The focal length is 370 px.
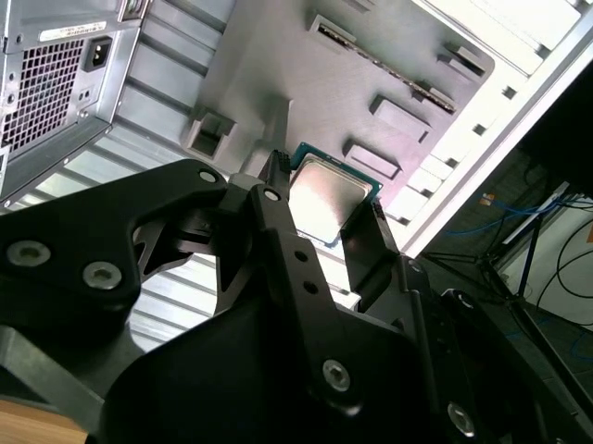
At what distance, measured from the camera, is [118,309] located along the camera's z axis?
2.49 inches

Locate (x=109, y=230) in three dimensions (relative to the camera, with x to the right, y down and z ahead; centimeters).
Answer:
(-3.8, 0.2, 7.5)

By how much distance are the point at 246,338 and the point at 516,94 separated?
36.7cm

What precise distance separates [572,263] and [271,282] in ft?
5.35

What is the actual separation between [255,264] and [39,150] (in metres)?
0.24

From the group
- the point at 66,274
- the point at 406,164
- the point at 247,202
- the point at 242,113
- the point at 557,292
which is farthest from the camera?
the point at 557,292

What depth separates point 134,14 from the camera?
0.28m

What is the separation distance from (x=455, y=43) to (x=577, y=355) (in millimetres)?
2079

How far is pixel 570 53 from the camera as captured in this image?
31.7cm

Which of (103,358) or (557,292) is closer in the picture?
(103,358)

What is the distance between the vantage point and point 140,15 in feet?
0.94

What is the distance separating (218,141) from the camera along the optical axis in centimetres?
33.5

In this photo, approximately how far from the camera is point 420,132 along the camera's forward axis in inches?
13.29

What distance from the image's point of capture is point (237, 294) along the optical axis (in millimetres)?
98

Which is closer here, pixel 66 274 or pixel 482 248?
pixel 66 274

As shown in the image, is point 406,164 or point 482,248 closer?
point 406,164

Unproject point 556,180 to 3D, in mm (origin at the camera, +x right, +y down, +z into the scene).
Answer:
(824, -124, 1147)

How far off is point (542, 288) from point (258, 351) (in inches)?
65.64

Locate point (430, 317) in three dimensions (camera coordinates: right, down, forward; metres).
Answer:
(0.034, 0.025, 0.092)

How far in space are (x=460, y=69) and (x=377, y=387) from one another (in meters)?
0.30

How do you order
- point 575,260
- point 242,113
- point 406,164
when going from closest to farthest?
point 242,113 < point 406,164 < point 575,260

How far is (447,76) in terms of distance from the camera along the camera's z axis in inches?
12.58

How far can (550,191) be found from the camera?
3.728 feet
